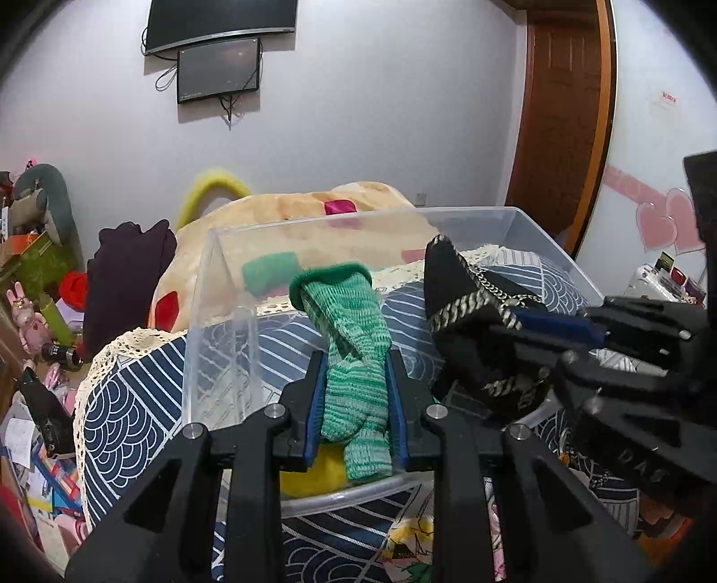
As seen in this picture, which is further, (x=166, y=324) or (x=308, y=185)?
(x=308, y=185)

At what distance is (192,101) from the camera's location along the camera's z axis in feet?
2.822

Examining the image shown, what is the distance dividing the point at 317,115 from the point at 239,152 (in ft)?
1.458

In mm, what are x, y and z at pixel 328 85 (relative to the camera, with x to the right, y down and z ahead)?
(-157, -1048, 1123)

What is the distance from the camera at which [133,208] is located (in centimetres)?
103.9

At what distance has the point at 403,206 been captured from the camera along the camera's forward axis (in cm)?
77.0

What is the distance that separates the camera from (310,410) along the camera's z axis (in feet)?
0.272

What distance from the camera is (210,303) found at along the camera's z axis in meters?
0.132

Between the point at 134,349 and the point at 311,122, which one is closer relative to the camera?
the point at 134,349

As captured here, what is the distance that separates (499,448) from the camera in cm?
6.2

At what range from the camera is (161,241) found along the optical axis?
1.894 feet

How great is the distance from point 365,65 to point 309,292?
154.4 centimetres

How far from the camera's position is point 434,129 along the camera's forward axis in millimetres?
1501

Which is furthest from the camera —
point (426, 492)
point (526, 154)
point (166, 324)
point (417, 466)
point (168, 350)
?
point (526, 154)

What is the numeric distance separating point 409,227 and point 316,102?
1.347 metres

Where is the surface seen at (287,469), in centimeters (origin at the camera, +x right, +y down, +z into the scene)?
(-2.1, 5.2, 6.6)

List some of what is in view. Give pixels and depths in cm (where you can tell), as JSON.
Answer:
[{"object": "green knitted glove", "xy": [353, 358], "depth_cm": 11.2}, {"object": "clear plastic bin", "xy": [215, 314]}, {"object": "beige blanket", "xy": [313, 220], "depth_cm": 17.5}, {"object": "hat", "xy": [474, 332], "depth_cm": 12.4}, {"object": "navy patterned cover", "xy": [134, 403]}, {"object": "yellow soft ball", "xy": [313, 472]}]

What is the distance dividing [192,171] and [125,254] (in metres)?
0.853
